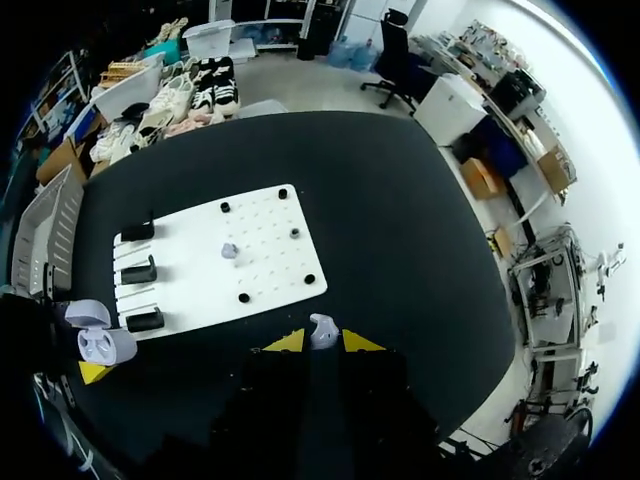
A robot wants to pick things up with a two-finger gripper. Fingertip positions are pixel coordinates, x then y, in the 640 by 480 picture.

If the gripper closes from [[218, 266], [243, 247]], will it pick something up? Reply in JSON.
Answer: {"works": true}

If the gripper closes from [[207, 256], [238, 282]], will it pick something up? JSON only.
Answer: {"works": false, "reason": "slips"}

